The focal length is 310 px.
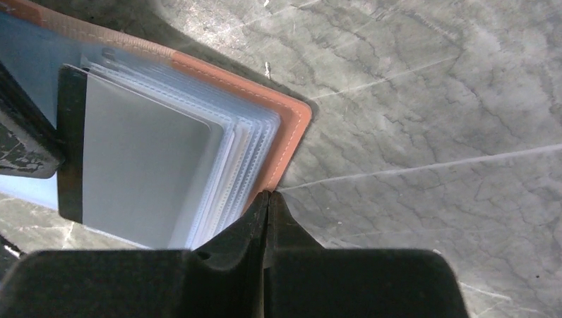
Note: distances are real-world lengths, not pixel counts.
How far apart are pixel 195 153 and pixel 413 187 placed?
94 millimetres

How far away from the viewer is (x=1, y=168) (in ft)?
0.365

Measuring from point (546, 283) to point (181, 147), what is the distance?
0.178 m

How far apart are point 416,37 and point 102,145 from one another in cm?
12.8

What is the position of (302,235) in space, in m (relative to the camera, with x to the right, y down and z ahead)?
(0.006, 0.022, 0.088)

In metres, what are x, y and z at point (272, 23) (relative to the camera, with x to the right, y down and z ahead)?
(-0.003, -0.050, 0.113)

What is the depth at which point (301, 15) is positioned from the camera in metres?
0.110

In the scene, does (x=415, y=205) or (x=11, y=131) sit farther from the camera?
(x=415, y=205)

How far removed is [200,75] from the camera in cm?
12.4

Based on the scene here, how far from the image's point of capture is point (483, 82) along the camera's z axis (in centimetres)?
10.7

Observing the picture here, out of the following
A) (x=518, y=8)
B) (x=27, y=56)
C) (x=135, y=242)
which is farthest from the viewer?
(x=135, y=242)

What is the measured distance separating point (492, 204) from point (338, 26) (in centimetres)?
9.8

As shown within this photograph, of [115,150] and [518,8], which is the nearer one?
[518,8]

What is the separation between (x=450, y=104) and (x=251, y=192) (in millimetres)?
91

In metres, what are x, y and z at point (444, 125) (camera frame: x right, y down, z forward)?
(0.063, -0.013, 0.117)

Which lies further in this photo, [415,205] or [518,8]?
[415,205]

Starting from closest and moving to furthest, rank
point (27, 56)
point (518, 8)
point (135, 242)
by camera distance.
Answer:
point (518, 8)
point (27, 56)
point (135, 242)

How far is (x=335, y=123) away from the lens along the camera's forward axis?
0.416ft

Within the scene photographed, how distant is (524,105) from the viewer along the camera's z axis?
4.24 inches

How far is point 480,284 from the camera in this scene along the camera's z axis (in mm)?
151

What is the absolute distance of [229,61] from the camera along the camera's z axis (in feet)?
0.406

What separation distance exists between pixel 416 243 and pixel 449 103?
7.1 centimetres

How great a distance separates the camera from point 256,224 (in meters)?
0.098
